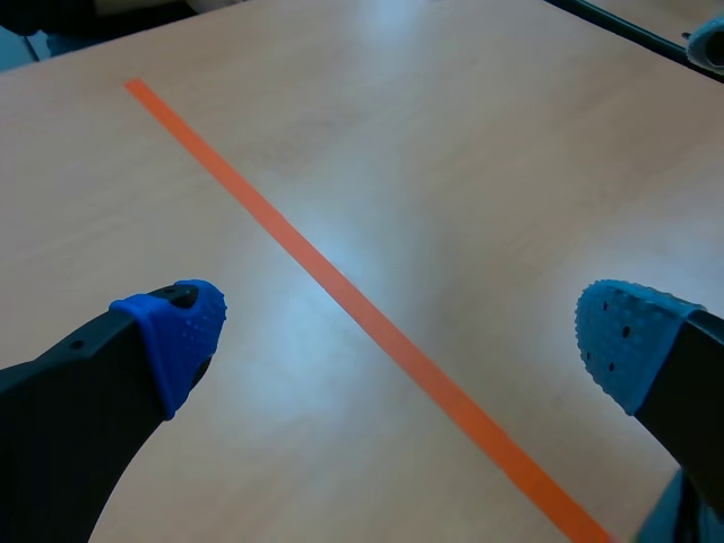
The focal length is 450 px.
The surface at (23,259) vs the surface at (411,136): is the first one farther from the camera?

no

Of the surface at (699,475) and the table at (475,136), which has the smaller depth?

the surface at (699,475)

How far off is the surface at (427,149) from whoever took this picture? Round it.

45 cm

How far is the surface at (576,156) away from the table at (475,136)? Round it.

11 cm

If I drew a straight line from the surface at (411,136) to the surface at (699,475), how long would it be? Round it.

42 cm

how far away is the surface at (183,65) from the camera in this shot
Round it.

51 cm

